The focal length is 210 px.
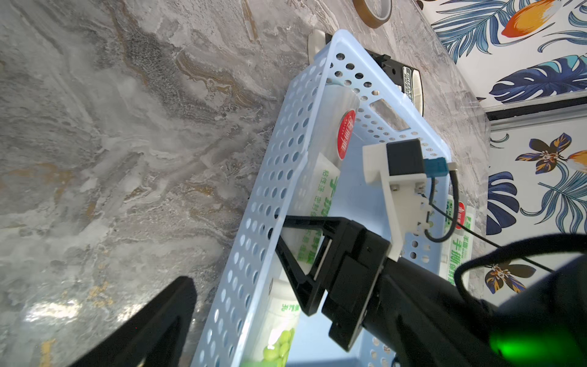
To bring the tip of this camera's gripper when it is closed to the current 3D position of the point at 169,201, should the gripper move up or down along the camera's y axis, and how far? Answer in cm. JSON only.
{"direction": "up", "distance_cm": 2.9}

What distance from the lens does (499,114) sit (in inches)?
28.75

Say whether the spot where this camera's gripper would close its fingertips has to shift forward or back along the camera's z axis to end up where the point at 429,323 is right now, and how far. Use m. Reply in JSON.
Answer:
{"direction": "back", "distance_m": 0.028}

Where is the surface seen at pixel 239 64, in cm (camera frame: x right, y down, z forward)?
(-5.3, -10.7, 21.5)

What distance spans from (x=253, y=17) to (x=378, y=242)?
245 mm

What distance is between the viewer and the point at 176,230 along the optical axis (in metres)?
0.18

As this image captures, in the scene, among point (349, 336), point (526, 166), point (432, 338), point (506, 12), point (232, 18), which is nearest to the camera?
point (432, 338)

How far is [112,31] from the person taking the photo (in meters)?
0.16

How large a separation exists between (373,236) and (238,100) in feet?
0.57

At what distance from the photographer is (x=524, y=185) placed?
664 mm

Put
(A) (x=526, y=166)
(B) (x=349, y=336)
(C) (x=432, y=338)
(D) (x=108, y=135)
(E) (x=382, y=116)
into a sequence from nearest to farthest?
1. (C) (x=432, y=338)
2. (B) (x=349, y=336)
3. (D) (x=108, y=135)
4. (E) (x=382, y=116)
5. (A) (x=526, y=166)

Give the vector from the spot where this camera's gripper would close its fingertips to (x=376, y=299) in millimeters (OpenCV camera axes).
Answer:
(58, 29, 43)

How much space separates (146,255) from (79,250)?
1.58 inches

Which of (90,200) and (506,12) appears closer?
(90,200)

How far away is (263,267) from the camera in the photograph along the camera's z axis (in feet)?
0.47

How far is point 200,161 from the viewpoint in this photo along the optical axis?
0.19 m

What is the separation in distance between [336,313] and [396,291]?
72mm

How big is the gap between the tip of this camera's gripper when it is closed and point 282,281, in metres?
0.09

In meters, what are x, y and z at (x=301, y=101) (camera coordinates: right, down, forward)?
(0.012, -0.067, 0.202)

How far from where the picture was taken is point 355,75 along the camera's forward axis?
8.46 inches

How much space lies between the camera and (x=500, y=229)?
674mm

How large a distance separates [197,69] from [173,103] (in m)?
0.04

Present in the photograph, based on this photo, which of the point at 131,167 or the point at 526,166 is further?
the point at 526,166

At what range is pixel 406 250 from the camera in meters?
0.30

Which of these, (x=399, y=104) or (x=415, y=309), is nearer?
(x=415, y=309)

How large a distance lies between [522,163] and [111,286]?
1.06 metres

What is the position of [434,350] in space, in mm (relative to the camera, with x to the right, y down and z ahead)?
(47, 53, 67)
